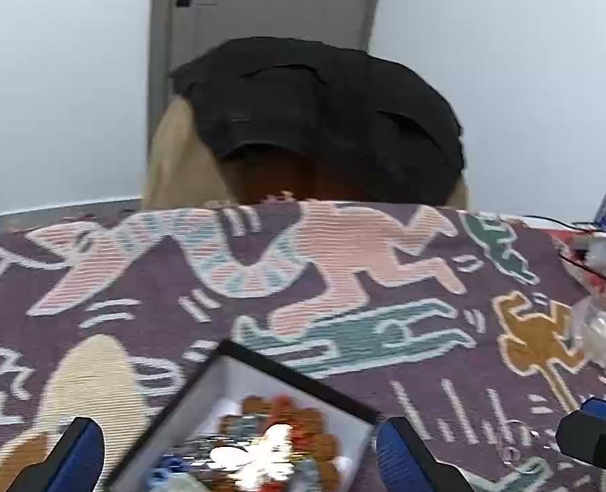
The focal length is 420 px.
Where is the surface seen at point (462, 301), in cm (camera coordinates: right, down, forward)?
(16.8, 5.3, 41.9)

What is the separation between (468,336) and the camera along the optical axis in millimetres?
375

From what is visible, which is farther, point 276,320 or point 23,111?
point 23,111

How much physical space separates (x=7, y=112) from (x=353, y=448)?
5.251 feet

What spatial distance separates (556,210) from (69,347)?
112.6 centimetres

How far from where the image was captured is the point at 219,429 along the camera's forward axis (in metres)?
0.225

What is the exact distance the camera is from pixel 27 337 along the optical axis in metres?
0.266

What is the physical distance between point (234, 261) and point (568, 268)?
1.612ft

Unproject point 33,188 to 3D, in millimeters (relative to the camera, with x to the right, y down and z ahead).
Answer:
(-1060, -267, 1435)

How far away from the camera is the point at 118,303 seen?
0.319 meters

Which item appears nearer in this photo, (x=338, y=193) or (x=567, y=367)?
(x=567, y=367)

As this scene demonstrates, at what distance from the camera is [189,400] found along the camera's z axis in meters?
0.218

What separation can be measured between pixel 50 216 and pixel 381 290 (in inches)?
62.42

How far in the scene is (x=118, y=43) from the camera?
127.8 centimetres

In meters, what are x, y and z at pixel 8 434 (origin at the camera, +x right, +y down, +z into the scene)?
(-0.186, 0.116, 0.200)

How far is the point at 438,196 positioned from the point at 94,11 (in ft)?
4.206

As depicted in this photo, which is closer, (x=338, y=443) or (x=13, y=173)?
(x=338, y=443)

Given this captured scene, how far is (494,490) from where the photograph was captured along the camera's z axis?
0.804 feet

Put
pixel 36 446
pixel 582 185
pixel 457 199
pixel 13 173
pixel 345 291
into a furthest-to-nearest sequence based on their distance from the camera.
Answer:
pixel 13 173 > pixel 582 185 > pixel 457 199 > pixel 345 291 > pixel 36 446

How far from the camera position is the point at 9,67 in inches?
44.34

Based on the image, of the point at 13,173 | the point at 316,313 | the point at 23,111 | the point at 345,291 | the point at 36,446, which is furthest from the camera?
the point at 13,173

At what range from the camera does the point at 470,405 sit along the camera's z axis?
0.307m

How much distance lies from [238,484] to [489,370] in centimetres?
25.5
